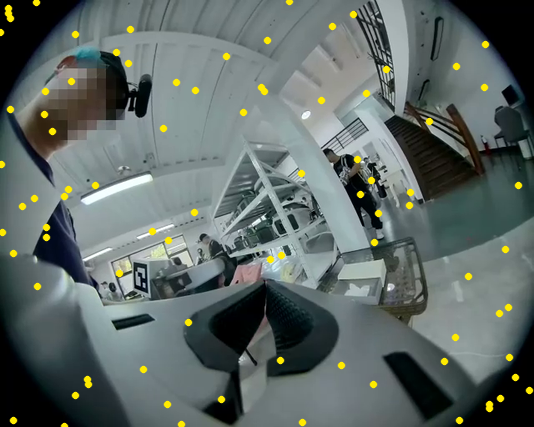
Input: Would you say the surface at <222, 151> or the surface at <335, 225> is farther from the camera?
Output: the surface at <222, 151>
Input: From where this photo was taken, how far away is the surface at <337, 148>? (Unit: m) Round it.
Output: 5.1 m
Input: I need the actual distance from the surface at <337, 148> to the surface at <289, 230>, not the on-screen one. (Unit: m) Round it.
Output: 6.1 m
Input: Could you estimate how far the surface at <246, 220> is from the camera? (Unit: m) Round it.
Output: 1.8 m
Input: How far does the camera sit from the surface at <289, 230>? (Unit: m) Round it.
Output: 0.9 m
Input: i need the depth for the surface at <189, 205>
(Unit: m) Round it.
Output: 3.4 m
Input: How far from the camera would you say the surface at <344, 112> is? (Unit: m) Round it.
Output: 4.3 m
